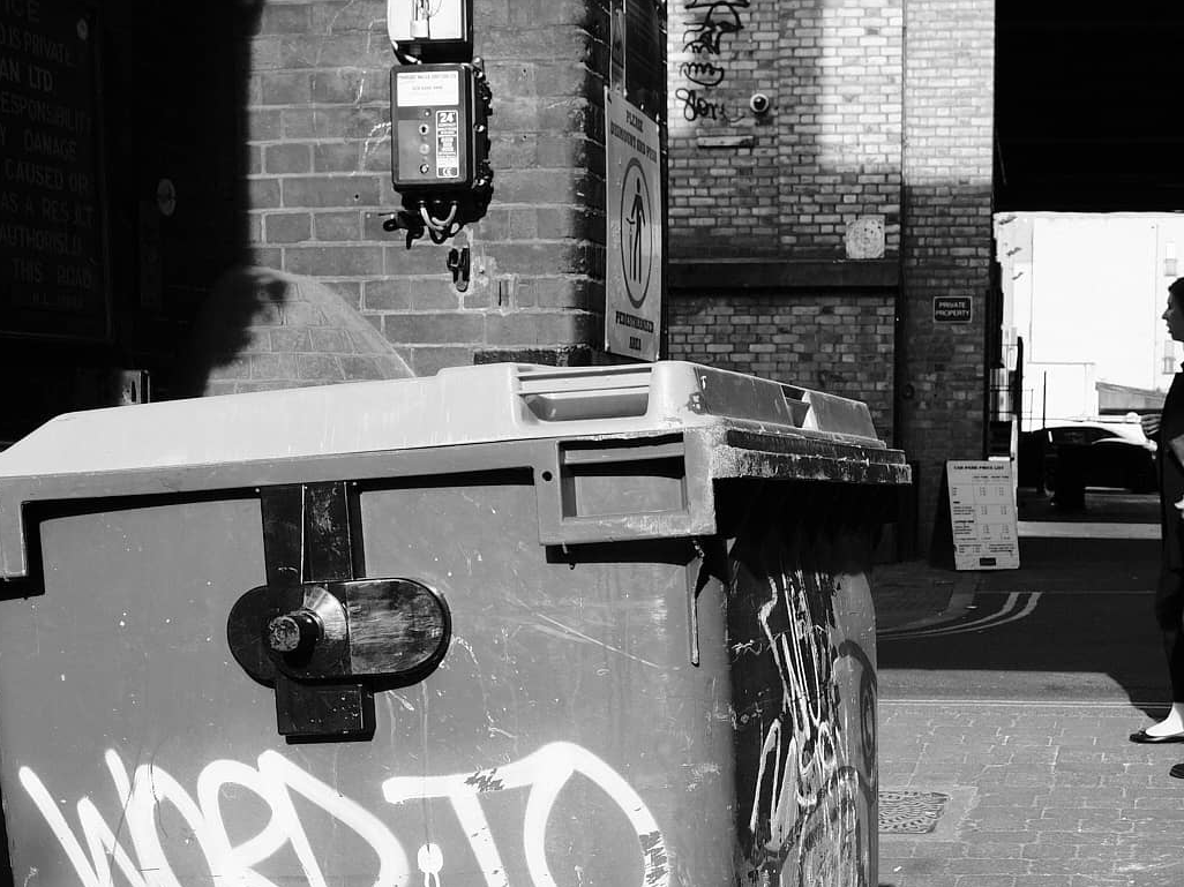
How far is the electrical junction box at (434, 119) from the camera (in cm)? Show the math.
Edges: (433, 65), (434, 188)
Actual span ≈ 33.0 cm
Span in the image = √((434 - 433)² + (188 - 65)²) = 123 px
Focal length ≈ 2010 px
Distance from the camera = focal length × actual span / span in the image = 2010 × 33.0 / 123 = 539.3 cm
